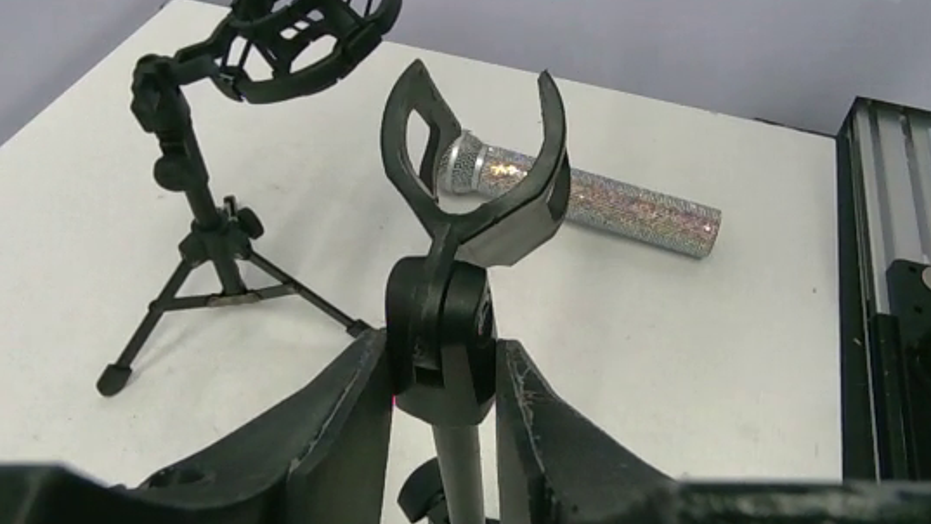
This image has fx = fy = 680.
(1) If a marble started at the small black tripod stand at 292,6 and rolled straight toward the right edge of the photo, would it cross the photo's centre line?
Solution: yes
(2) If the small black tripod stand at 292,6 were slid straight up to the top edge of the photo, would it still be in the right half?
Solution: no
